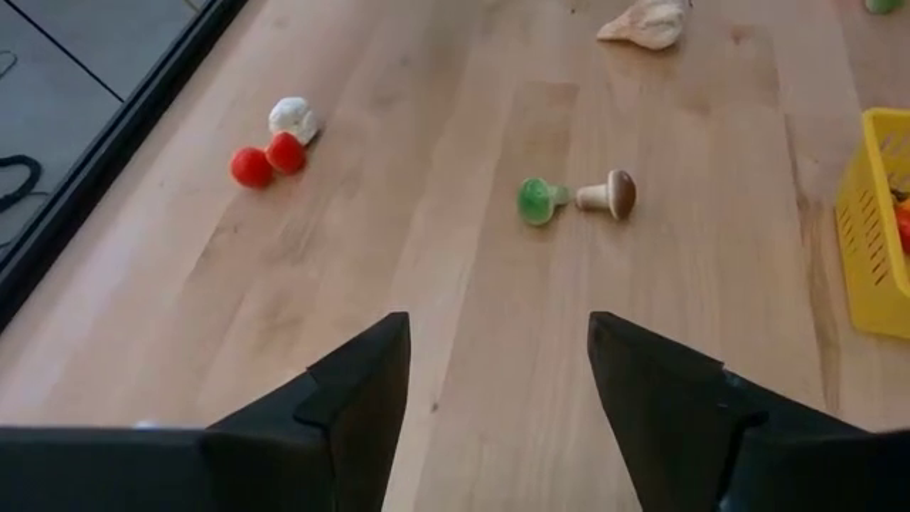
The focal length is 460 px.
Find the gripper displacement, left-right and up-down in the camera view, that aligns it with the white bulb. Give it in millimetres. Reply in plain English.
Shift 136 mm to the left and 40 mm up.
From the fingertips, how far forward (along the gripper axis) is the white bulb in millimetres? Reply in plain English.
267 mm forward.
